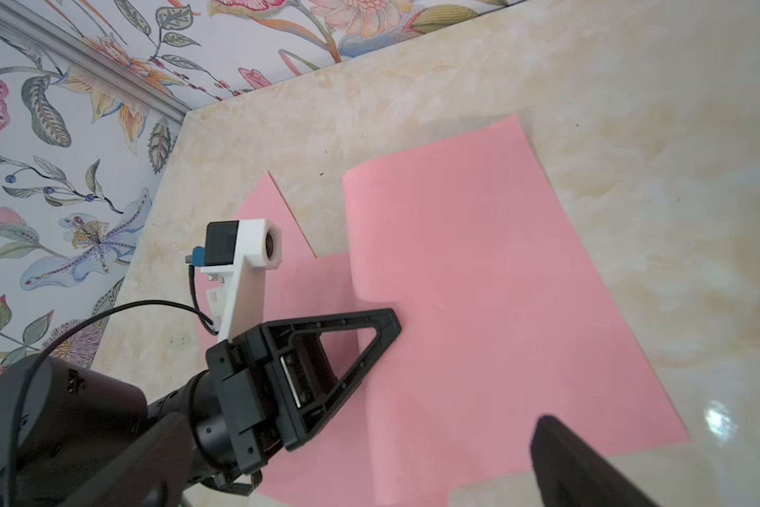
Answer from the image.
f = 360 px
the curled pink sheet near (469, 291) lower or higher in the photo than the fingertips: Higher.
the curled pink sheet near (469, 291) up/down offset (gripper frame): Down 44 millimetres.
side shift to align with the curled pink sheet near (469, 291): Right 69 millimetres.
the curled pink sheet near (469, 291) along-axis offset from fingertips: 131 millimetres.
